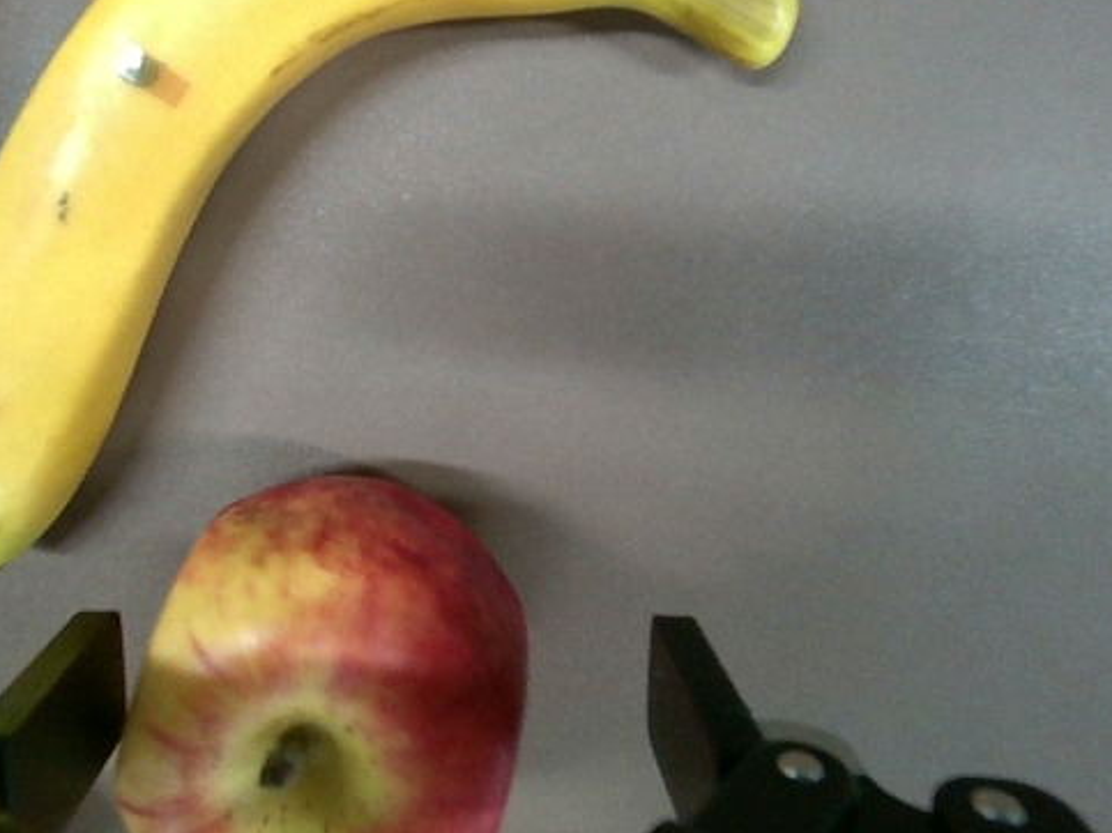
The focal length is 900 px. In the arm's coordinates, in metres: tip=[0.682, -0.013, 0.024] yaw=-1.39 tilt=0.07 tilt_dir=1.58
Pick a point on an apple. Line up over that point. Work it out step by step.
Apple: pixel (328, 684)
Going straight down, the gripper lands at: (386, 664)
Gap right in the picture ≈ -0.004 m
Gap up in the picture ≈ 0.012 m, ignoring height (the point only appears below the landing spot because of the viewpoint)
Picture right, in the arm's axes = (cos(yaw), sin(yaw)) = (cos(-1.39), sin(-1.39)) = (0.180, -0.984)
Picture up, in the arm's axes = (-sin(yaw), cos(yaw)) = (0.984, 0.180)
Move = gap right × picture right + gap up × picture up = -0.004 × (0.180, -0.984) + 0.012 × (0.984, 0.180) = (0.011, 0.006) m
Target = tip + move = (0.682, -0.013) + (0.011, 0.006) = (0.693, -0.007) m
Length of the move = √(0.011² + 0.006²) = 0.013 m
Lined up before the move (within 0.02 m)? 0.013 < 0.02, so yes
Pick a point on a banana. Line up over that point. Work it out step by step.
Banana: pixel (199, 37)
Going straight down, the gripper lands at: (386, 664)
Gap right in the picture ≈ -0.026 m
Gap up in the picture ≈ 0.112 m
Picture right, in the arm's axes = (cos(yaw), sin(yaw)) = (cos(-1.39), sin(-1.39)) = (0.180, -0.984)
Picture up, in the arm's axes = (-sin(yaw), cos(yaw)) = (0.984, 0.180)
Move = gap right × picture right + gap up × picture up = -0.026 × (0.180, -0.984) + 0.112 × (0.984, 0.180) = (0.106, 0.046) m
Target = tip + move = (0.682, -0.013) + (0.106, 0.046) = (0.788, 0.033) m
Length of the move = √(0.106² + 0.046²) = 0.116 m
Lined up before the move (within 0.02 m)? 0.116 ≥ 0.02, so no
